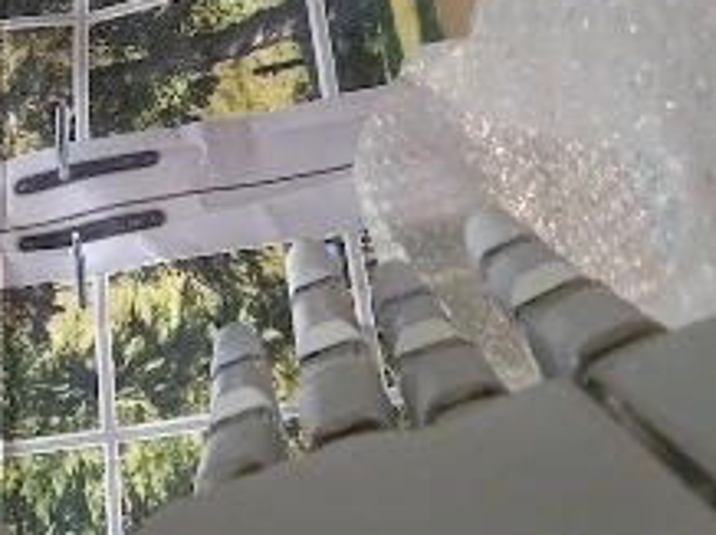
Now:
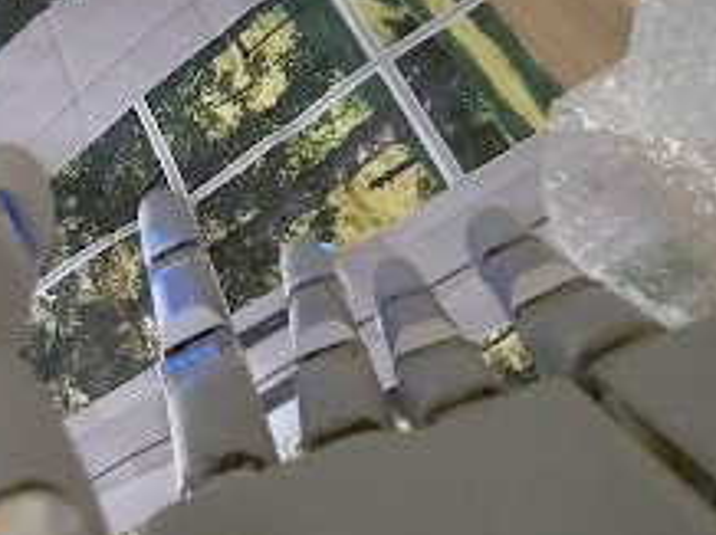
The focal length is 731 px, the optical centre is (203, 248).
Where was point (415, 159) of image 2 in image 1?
[302, 61]
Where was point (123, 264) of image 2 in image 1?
[4, 54]
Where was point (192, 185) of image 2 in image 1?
[94, 4]
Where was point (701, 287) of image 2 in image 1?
[457, 250]
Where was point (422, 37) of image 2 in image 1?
out of view
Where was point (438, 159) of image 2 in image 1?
[322, 69]
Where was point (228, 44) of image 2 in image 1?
out of view
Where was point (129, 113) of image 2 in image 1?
out of view
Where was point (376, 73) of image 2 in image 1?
out of view
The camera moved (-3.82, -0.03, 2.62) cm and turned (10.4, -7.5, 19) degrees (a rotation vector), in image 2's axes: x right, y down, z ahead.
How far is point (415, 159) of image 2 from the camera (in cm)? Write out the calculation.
In image 1: (302, 61)
Lens distortion: small, but non-square pixels can throw off triangulation
Depth ~ 55.6 cm
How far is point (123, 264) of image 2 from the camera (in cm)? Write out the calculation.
In image 1: (4, 54)
Lens distortion: small, but non-square pixels can throw off triangulation
Depth ~ 63.3 cm
